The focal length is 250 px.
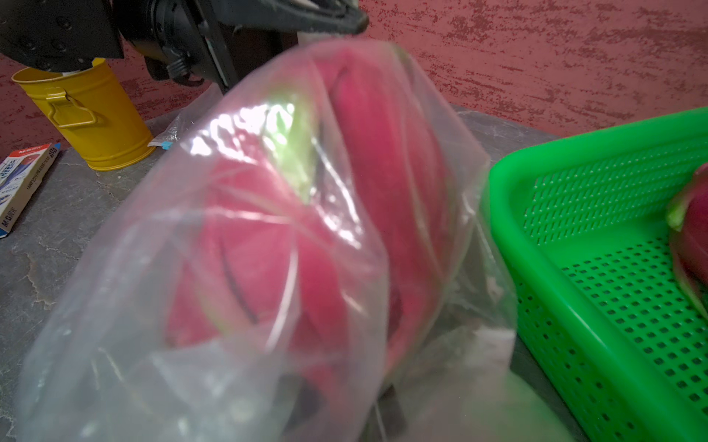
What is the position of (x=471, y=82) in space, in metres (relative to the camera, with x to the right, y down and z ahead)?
(0.214, -0.218, 0.433)

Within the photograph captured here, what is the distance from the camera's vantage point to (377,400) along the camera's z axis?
4.64 inches

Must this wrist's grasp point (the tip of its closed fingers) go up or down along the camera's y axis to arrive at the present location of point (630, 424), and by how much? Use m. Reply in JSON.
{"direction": "down", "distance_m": 0.037}

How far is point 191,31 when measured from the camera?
159 mm

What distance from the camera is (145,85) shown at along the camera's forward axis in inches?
19.46

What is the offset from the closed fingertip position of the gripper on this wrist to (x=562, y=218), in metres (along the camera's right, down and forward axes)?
(0.184, -0.049, 0.120)

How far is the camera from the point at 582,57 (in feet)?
1.05

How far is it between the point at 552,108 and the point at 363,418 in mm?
471

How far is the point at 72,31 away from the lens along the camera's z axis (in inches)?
6.17

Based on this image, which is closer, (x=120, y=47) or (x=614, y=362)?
(x=614, y=362)

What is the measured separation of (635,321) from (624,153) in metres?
0.12

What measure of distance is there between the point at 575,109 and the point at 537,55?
90 millimetres

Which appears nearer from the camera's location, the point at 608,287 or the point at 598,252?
the point at 608,287

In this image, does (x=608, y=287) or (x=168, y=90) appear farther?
(x=168, y=90)

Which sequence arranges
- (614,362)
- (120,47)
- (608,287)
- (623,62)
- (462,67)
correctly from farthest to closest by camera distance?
(462,67)
(623,62)
(608,287)
(120,47)
(614,362)

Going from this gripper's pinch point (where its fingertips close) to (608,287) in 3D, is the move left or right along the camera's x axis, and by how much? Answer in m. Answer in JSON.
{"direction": "right", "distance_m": 0.216}

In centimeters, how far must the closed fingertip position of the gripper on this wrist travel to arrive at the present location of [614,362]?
10.8

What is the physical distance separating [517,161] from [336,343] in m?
0.18

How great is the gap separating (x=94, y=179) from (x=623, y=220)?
0.63 meters

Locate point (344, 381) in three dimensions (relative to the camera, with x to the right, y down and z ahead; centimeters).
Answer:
(-0.2, 4.5, 7.3)

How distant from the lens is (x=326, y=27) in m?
0.13

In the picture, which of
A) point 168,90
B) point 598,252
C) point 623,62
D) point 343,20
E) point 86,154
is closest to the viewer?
point 343,20

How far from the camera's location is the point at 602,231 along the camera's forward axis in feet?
0.77

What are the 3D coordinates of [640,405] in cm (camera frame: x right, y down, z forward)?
(11.1, 6.7, 9.4)

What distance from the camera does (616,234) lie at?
9.30 inches

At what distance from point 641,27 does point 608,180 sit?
0.698 feet

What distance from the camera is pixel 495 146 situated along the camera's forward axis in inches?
14.19
